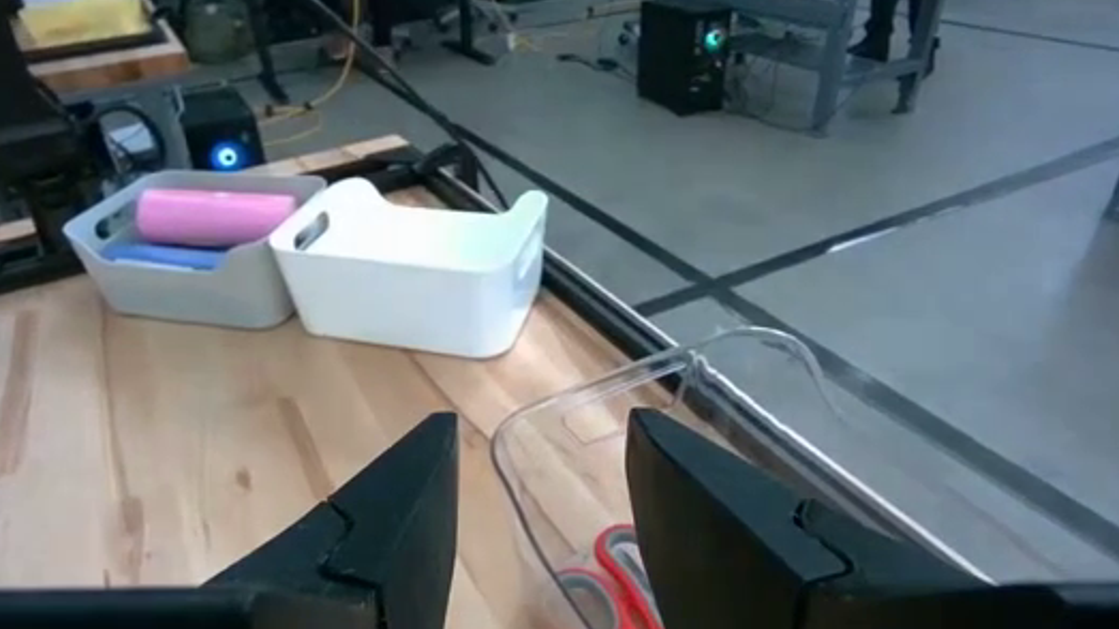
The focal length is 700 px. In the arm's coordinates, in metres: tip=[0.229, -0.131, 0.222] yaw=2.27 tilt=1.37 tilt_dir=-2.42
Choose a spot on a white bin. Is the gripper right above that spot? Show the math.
White bin: at (420, 283)
Where the gripper would land: below the picture
Error right in the picture ≈ -0.075 m
Error up in the picture ≈ 0.355 m
Picture right, in the arm's axes = (cos(yaw), sin(yaw)) = (cos(2.27), sin(2.27)) = (-0.644, 0.765)
Picture up, in the arm's axes = (-sin(yaw), cos(yaw)) = (-0.765, -0.644)
Move = error right × picture right + error up × picture up = -0.075 × (-0.644, 0.765) + 0.355 × (-0.765, -0.644) = (-0.223, -0.286) m
Goal = tip + move = (0.229, -0.131) + (-0.223, -0.286) = (0.006, -0.417) m
Distance to move = √((-0.223)² + (-0.286)²) = 0.363 m
Lined up (within 0.02 m)? 0.363 ≥ 0.02, so no
